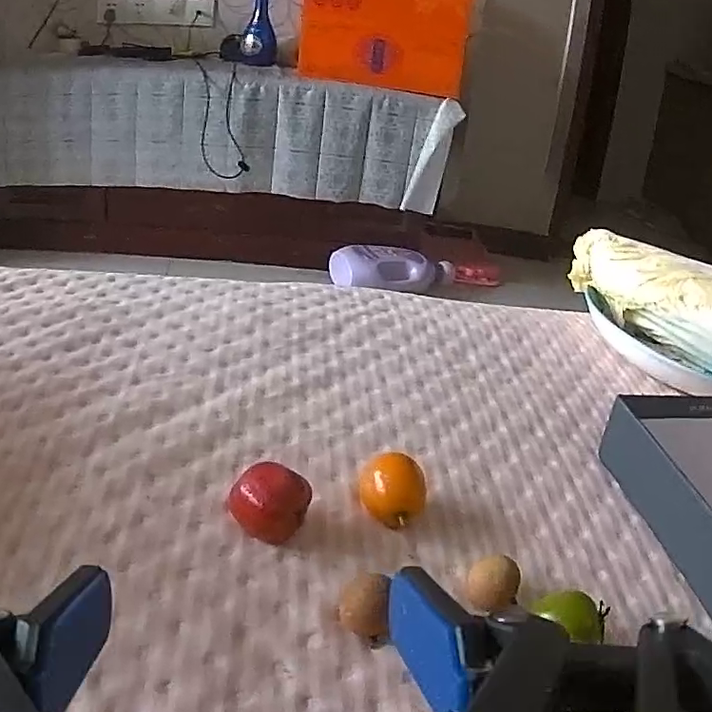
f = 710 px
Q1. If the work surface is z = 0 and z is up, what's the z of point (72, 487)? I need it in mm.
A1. 0 millimeters

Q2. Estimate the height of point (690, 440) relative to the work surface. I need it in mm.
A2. 15 millimeters

